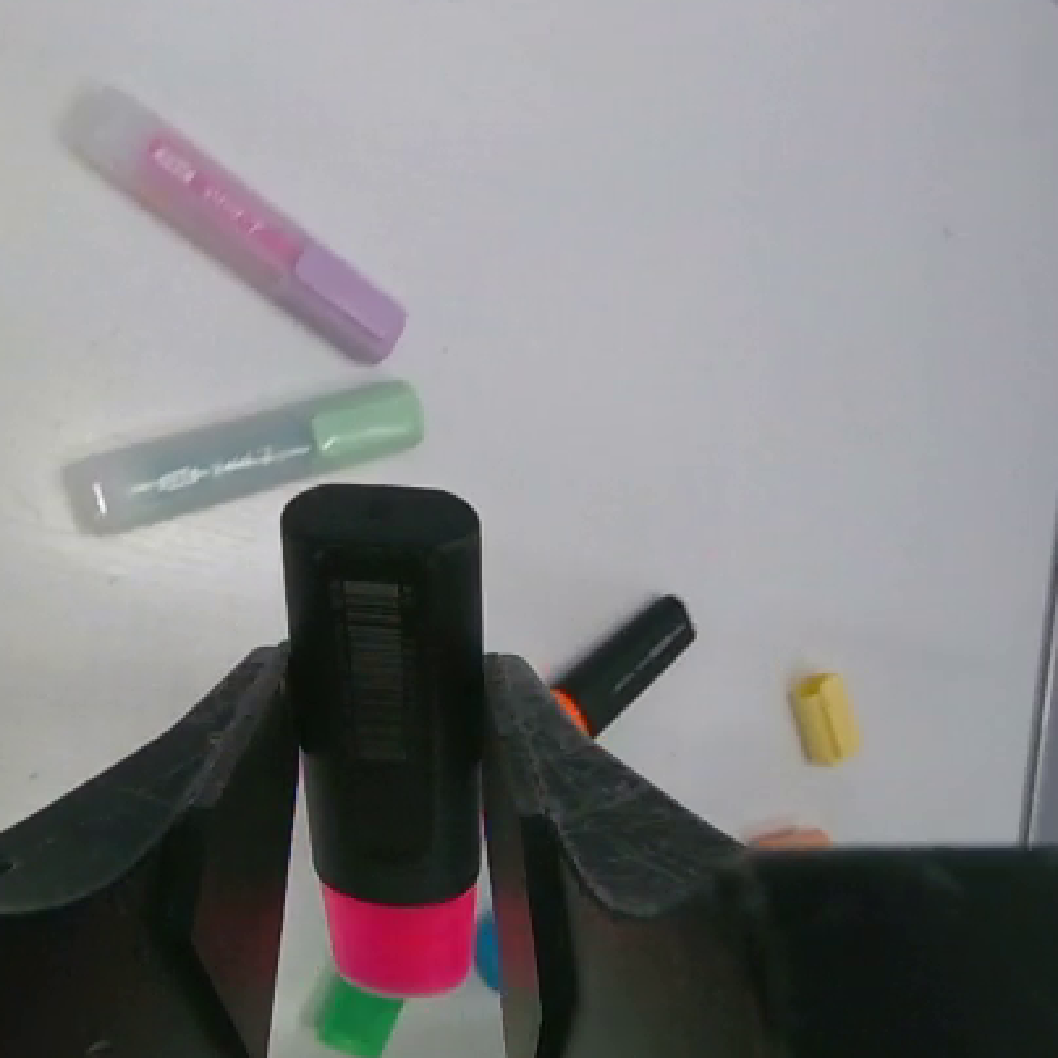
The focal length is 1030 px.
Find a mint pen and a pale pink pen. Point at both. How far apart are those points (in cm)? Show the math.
Mint pen: at (158, 480), depth: about 30.6 cm
Pale pink pen: at (129, 142), depth: about 30.3 cm
Gap in the image plane: about 10.1 cm
Depth gap = 30.6 - 30.3 = 0.3 cm
Distance = sqrt(gap in the image plane^2 + depth gap^2) = sqrt(10.1^2 + 0.3^2) = 10.1 cm
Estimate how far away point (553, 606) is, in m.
0.40
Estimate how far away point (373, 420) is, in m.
0.34
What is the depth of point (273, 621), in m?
0.34
